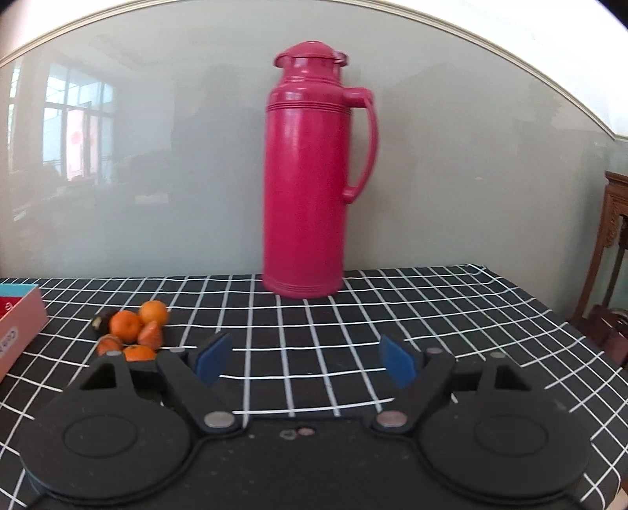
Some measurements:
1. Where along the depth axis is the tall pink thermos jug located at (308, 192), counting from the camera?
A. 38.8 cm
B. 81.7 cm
A.
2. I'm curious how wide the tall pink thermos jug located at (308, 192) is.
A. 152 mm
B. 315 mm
A.
